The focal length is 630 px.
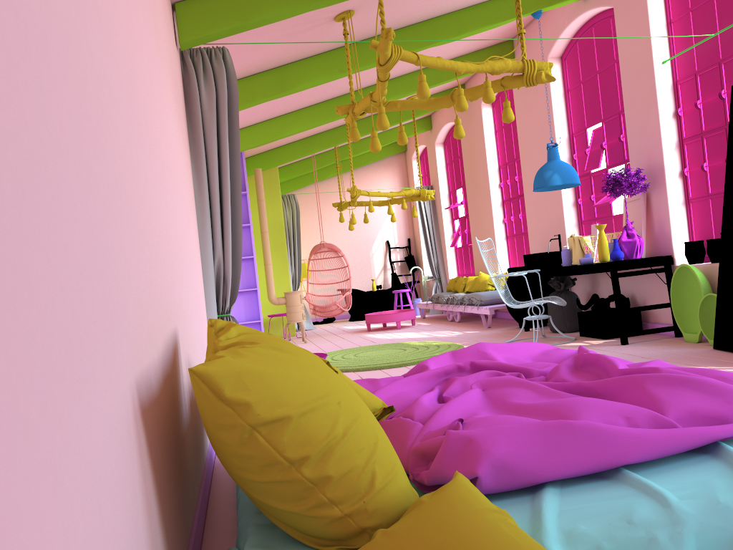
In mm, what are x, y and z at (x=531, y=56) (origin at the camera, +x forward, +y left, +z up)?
(8710, -2264, 3091)

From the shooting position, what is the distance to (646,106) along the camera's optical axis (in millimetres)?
6464

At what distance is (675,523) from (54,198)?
1660mm

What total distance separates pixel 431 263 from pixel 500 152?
3534 mm

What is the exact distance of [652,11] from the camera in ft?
20.7

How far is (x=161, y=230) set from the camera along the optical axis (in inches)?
89.7

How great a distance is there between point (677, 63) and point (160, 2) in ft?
16.8

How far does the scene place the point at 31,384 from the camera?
75cm

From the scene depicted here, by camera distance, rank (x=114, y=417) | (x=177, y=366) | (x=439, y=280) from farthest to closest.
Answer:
(x=439, y=280) → (x=177, y=366) → (x=114, y=417)

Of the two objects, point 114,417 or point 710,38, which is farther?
point 710,38

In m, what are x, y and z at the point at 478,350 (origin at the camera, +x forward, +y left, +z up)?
(3.35, -0.59, -0.36)

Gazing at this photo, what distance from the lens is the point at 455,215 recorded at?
13.0 meters

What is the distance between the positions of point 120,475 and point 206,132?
3849mm

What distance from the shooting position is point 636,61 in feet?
21.5

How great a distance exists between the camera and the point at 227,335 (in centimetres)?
201

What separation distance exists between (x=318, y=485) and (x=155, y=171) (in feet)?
4.35

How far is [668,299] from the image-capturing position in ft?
21.2

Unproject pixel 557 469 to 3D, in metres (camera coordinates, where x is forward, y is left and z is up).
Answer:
(1.88, -0.57, -0.55)

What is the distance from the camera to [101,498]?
1021 mm

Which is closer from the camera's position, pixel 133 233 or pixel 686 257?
pixel 133 233

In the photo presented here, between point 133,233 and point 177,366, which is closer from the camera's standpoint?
point 133,233

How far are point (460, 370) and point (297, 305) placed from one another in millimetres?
7142

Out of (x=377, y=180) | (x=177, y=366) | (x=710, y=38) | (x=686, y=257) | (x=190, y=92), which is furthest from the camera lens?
(x=377, y=180)
